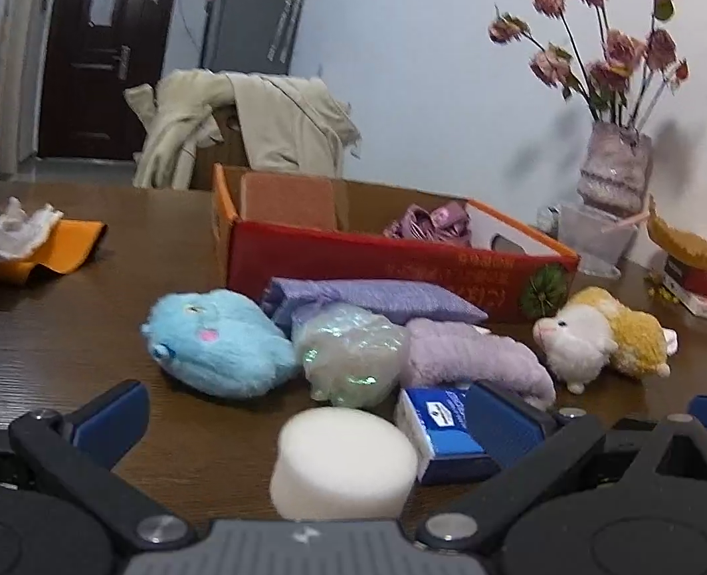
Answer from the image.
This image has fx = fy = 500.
**Question:** Is the point at <550, 478> in front of the point at <234, 334>, as seen from the camera?
**Answer:** yes

**Question:** what depth is the point at <591, 202> at
[metres] Roughly is fine. Digits only.
**Answer:** 0.84

**Question:** Find a white foam puck. Give the pixel, then the depth in metres.
**Answer:** <341, 462>, 0.19 meters

